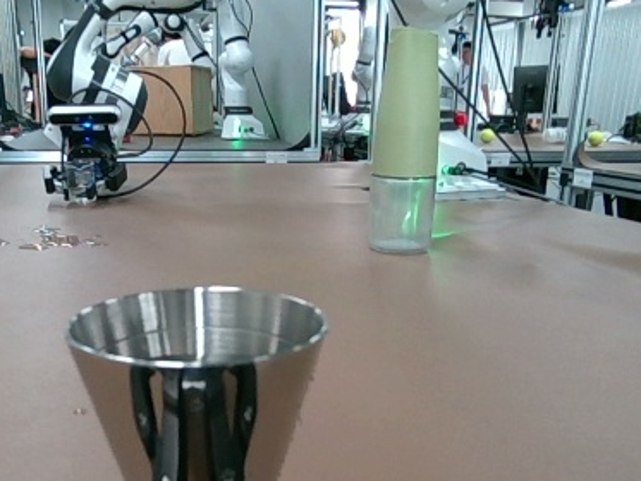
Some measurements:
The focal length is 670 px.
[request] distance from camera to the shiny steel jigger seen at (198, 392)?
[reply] around 10 centimetres
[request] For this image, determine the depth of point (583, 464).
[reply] around 31 centimetres
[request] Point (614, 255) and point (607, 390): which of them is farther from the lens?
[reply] point (614, 255)
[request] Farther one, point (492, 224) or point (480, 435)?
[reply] point (492, 224)
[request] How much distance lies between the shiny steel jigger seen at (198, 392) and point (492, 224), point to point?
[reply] around 90 centimetres
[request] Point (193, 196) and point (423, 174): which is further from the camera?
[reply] point (193, 196)
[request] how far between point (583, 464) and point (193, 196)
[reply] around 97 centimetres
